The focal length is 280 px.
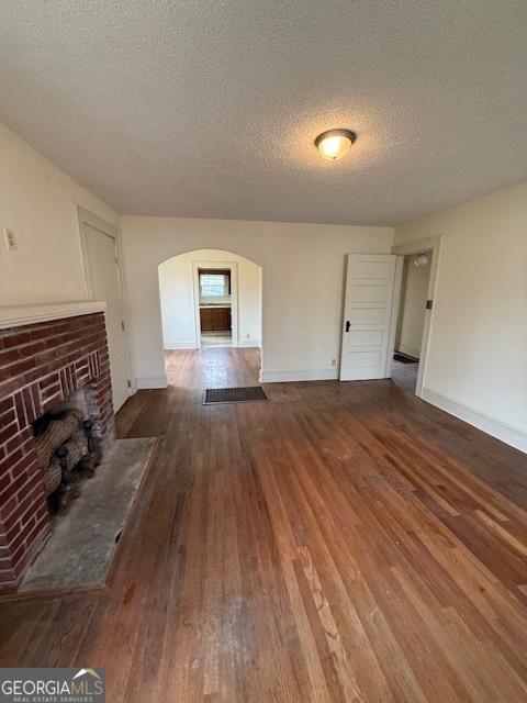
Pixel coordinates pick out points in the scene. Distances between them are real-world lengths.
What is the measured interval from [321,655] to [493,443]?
2620mm

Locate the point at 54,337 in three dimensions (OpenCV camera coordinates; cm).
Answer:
(-136, -9, 181)

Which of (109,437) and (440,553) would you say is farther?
(109,437)

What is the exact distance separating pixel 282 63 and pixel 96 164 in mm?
1734

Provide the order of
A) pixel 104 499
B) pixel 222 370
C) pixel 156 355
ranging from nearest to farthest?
pixel 104 499 < pixel 156 355 < pixel 222 370

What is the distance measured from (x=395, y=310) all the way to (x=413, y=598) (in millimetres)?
3875

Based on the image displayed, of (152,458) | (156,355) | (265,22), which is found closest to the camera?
(265,22)

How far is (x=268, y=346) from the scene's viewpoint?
4.41 m

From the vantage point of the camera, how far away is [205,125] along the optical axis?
5.55 feet

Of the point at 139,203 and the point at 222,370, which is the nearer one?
the point at 139,203

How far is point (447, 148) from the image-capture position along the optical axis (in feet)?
6.39

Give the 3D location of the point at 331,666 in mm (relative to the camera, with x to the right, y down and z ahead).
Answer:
(266, 1241, 1101)

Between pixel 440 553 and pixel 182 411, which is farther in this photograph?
pixel 182 411

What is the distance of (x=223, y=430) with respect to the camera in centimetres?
297

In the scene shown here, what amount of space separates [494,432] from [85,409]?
3960mm

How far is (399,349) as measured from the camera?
6414 millimetres

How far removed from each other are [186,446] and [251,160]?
2.51m

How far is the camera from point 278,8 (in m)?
1.00

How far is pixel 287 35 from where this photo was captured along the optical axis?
1099mm

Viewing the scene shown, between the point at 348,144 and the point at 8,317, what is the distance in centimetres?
218

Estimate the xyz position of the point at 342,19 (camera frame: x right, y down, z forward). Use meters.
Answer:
(0.29, -1.23, 1.03)

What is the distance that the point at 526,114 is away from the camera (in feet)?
5.15

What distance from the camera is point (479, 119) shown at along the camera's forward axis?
1614 millimetres
